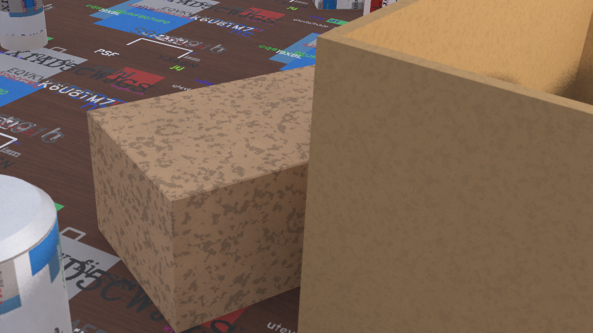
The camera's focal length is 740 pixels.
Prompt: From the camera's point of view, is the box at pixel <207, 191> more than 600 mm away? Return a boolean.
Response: false

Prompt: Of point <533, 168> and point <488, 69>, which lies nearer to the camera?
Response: point <533, 168>

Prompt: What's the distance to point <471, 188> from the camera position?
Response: 260 mm

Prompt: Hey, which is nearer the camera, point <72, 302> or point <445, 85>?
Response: point <445, 85>

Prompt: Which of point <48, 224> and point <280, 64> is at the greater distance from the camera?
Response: point <280, 64>

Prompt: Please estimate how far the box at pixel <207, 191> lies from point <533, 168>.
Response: 158 mm

